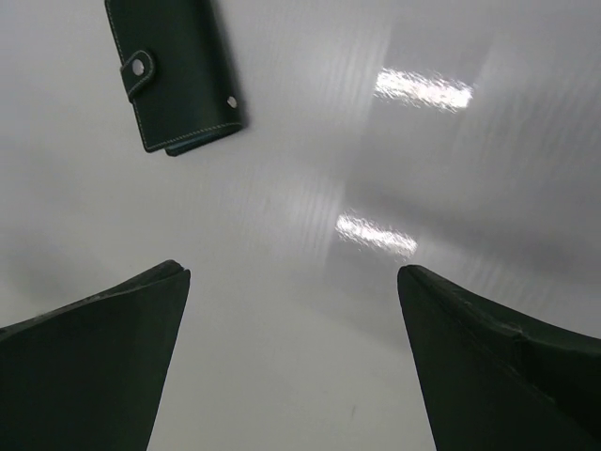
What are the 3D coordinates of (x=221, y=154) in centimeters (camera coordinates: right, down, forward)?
(-5.3, -4.6, 24.3)

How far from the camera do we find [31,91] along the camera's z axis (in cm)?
30.8

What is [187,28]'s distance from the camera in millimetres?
206

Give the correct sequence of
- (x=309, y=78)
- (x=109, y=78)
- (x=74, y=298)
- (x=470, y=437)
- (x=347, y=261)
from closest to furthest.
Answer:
(x=470, y=437) < (x=309, y=78) < (x=347, y=261) < (x=109, y=78) < (x=74, y=298)

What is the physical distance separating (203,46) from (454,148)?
15.0cm

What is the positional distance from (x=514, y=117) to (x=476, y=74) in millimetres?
27

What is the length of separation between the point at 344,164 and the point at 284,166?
1.53 inches

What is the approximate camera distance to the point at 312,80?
0.671 feet

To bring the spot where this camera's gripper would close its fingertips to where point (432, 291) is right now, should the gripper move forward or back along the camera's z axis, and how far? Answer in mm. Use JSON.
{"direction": "back", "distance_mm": 38}

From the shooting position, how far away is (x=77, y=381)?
0.242ft

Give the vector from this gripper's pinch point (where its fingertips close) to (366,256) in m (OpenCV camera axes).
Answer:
(0.041, 0.001, 0.070)

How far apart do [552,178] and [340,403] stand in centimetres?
19.6

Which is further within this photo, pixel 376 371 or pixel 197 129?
pixel 376 371

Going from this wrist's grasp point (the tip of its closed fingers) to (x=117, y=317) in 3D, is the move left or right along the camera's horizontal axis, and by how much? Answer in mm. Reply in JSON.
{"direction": "left", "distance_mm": 43}

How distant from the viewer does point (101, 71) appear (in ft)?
0.881

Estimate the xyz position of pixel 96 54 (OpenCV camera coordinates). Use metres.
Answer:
(-0.153, -0.125, 0.266)

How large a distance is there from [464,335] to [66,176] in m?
0.346

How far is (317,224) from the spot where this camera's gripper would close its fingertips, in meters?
0.081

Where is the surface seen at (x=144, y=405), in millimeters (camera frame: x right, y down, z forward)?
(-46, 53, 106)

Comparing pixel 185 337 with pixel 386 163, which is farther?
pixel 185 337

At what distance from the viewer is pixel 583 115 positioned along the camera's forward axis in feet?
0.521

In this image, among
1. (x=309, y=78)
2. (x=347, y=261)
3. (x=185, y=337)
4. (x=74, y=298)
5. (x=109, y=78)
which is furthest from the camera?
(x=74, y=298)

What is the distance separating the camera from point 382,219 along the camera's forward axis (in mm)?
209

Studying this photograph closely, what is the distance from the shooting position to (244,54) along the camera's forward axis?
0.711 feet

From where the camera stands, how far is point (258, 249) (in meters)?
0.251

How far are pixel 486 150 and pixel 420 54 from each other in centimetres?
5.7
